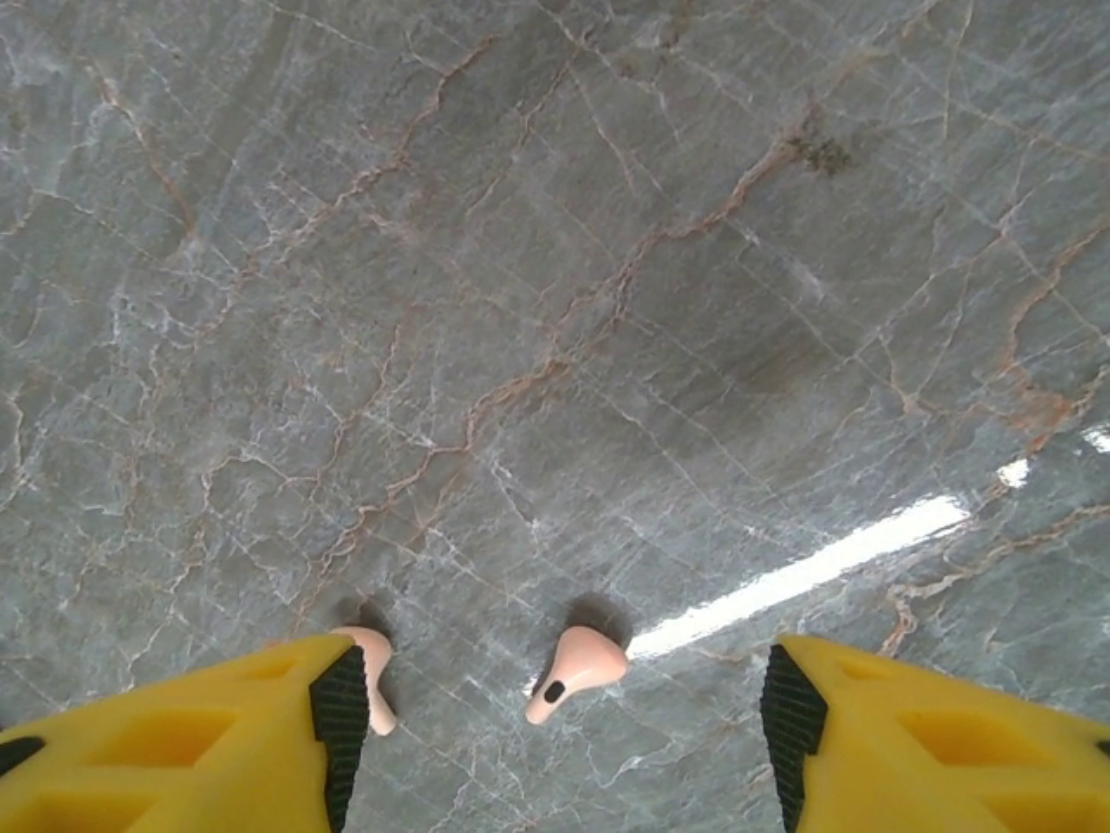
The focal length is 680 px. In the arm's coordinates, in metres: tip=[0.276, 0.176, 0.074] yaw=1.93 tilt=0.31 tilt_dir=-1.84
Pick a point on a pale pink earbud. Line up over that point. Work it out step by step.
Pale pink earbud: at (592, 660)
Where the gripper would land: (632, 498)
Gap right in the image: about -0.007 m
Gap up in the image: about -0.035 m
Image right, in the arm's axes = (cos(yaw), sin(yaw)) = (cos(1.93), sin(1.93)) = (-0.352, 0.936)
Image up, in the arm's axes = (-sin(yaw), cos(yaw)) = (-0.936, -0.352)
Move = gap right * image right + gap up * image up = -0.007 * (-0.352, 0.936) + (-0.035) * (-0.936, -0.352) = (0.035, 0.006) m
Target = tip + move = (0.276, 0.176) + (0.035, 0.006) = (0.311, 0.182) m
Length of the move = sqrt(0.035^2 + 0.006^2) = 0.036 m
Already lined up (within 0.02 m)? 0.036 >= 0.02, so no
